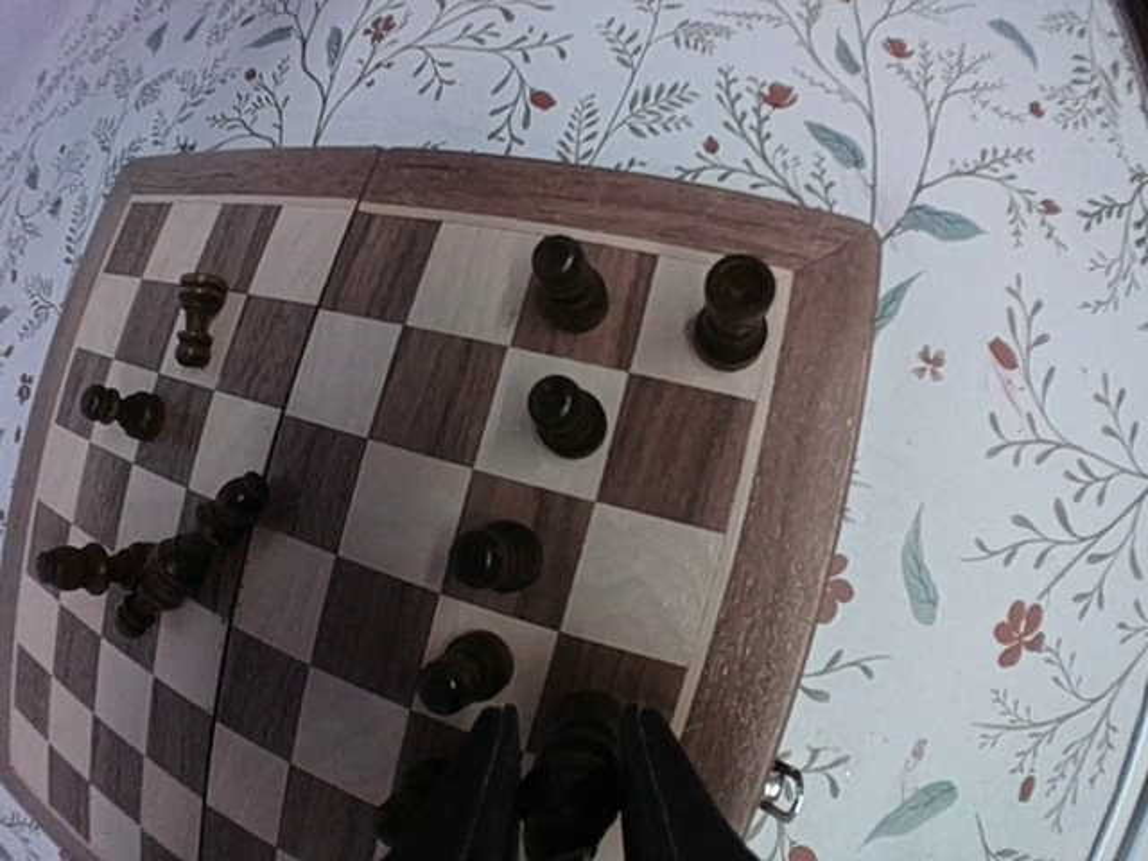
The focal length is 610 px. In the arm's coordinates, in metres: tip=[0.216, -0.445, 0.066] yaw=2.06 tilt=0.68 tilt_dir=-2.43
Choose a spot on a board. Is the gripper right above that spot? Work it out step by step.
Board: at (384, 341)
Where the gripper would land: (571, 731)
Gap right in the picture: about -0.055 m
Gap up in the picture: about 0.084 m
Picture right, in the arm's axes = (cos(yaw), sin(yaw)) = (cos(2.06), sin(2.06)) = (-0.470, 0.883)
Picture up, in the arm's axes = (-sin(yaw), cos(yaw)) = (-0.883, -0.470)
Move = gap right * picture right + gap up * picture up = -0.055 * (-0.470, 0.883) + 0.084 * (-0.883, -0.470) = (-0.048, -0.088) m
Goal = tip + move = (0.216, -0.445) + (-0.048, -0.088) = (0.168, -0.533) m
Distance to move = sqrt((-0.048)^2 + (-0.088)^2) = 0.100 m
Lined up (within 0.02 m)? 0.100 >= 0.02, so no
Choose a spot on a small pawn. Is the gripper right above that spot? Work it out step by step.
Small pawn: at (472, 671)
Where the gripper would land: (571, 731)
Gap right in the picture: about -0.023 m
Gap up in the picture: about 0.006 m
Picture right, in the arm's axes = (cos(yaw), sin(yaw)) = (cos(2.06), sin(2.06)) = (-0.470, 0.883)
Picture up, in the arm's axes = (-sin(yaw), cos(yaw)) = (-0.883, -0.470)
Move = gap right * picture right + gap up * picture up = -0.023 * (-0.470, 0.883) + 0.006 * (-0.883, -0.470) = (0.006, -0.023) m
Goal = tip + move = (0.216, -0.445) + (0.006, -0.023) = (0.222, -0.468) m
Distance to move = sqrt(0.006^2 + (-0.023)^2) = 0.024 m
Lined up (within 0.02 m)? 0.024 >= 0.02, so no
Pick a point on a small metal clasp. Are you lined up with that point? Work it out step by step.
Small metal clasp: at (786, 784)
Where the gripper would land: (571, 731)
Gap right in the picture: about 0.047 m
Gap up in the picture: about -0.034 m
Picture right, in the arm's axes = (cos(yaw), sin(yaw)) = (cos(2.06), sin(2.06)) = (-0.470, 0.883)
Picture up, in the arm's axes = (-sin(yaw), cos(yaw)) = (-0.883, -0.470)
Move = gap right * picture right + gap up * picture up = 0.047 * (-0.470, 0.883) + (-0.034) * (-0.883, -0.470) = (0.008, 0.057) m
Goal = tip + move = (0.216, -0.445) + (0.008, 0.057) = (0.224, -0.388) m
Distance to move = sqrt(0.008^2 + 0.057^2) = 0.058 m
Lined up (within 0.02 m)? 0.058 >= 0.02, so no
